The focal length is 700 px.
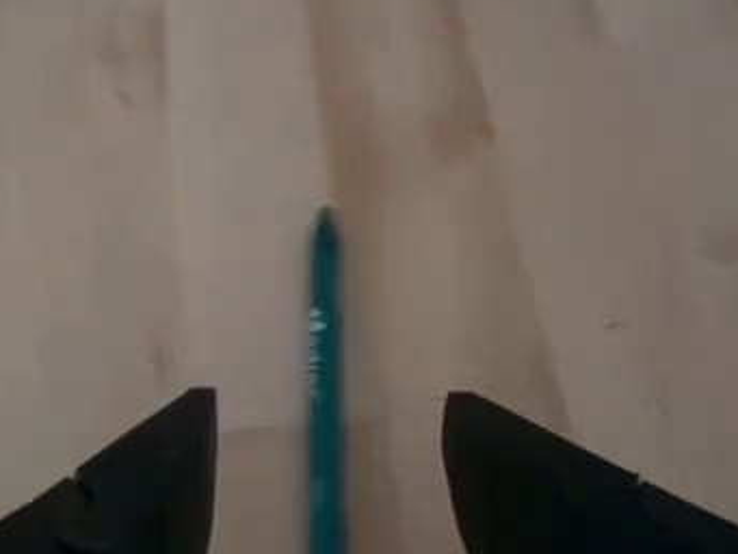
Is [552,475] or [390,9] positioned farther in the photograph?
[390,9]

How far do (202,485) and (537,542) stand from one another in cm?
4.2

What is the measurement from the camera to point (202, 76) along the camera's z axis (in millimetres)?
202

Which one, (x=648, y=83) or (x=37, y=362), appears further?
(x=648, y=83)

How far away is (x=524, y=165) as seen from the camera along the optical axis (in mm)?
213

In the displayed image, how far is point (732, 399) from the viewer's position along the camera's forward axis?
19.5cm

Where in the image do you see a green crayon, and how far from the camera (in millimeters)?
[325, 401], 168 millimeters

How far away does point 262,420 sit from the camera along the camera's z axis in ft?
0.536

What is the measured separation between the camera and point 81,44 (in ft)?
0.649

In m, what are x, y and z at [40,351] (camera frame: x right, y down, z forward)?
(-0.078, 0.018, 0.158)

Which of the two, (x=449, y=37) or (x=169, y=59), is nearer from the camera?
(x=169, y=59)

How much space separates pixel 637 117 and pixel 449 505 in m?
0.137

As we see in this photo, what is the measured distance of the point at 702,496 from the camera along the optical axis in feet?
0.594

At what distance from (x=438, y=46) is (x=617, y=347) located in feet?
0.347

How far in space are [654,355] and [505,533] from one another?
124mm

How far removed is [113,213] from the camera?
177mm

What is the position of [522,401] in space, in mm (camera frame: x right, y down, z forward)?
(38, 31, 181)

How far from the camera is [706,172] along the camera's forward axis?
0.228 m
